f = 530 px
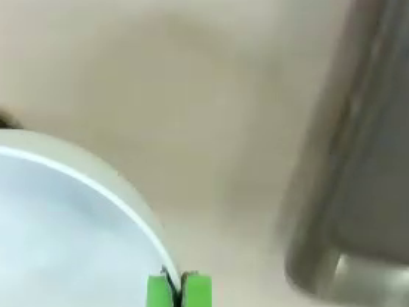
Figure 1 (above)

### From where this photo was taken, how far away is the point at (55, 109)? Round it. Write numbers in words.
Twenty-eight centimetres

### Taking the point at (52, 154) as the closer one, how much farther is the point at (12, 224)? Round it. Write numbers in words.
Three centimetres

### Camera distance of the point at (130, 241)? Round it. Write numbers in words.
Sixteen centimetres

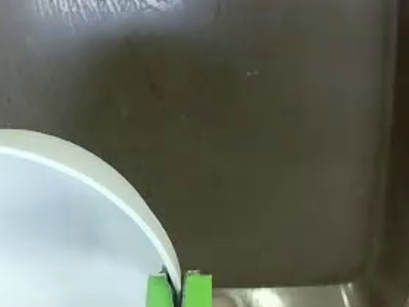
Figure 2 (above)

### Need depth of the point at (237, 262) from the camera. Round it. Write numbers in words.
Thirty-one centimetres

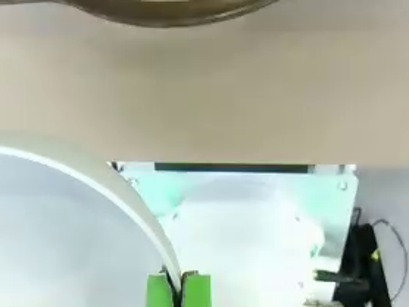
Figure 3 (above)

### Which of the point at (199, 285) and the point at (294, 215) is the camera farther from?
The point at (294, 215)

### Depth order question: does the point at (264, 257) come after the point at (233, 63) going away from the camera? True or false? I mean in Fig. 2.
True

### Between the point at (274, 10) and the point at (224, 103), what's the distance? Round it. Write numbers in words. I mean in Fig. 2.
Five centimetres

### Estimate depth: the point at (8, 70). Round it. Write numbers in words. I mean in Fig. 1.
Twenty-seven centimetres

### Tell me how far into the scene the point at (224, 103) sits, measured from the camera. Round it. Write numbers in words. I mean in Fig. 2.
Twenty-seven centimetres

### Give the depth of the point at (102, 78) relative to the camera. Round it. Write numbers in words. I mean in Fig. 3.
Thirty-one centimetres

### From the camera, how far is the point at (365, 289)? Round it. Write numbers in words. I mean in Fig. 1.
Thirty centimetres

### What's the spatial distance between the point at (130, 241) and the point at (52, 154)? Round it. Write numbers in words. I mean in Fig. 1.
Four centimetres

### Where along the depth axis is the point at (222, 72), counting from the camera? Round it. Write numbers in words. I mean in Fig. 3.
Thirty-one centimetres

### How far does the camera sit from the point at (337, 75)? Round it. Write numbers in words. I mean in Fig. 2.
Twenty-six centimetres

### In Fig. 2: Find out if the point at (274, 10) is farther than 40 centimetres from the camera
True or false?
False

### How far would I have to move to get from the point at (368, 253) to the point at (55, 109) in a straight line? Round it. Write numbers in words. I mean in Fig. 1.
Twenty centimetres

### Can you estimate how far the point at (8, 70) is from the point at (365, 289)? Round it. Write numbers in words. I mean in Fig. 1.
Twenty-four centimetres

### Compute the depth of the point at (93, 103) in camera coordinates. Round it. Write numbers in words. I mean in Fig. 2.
Twenty-seven centimetres

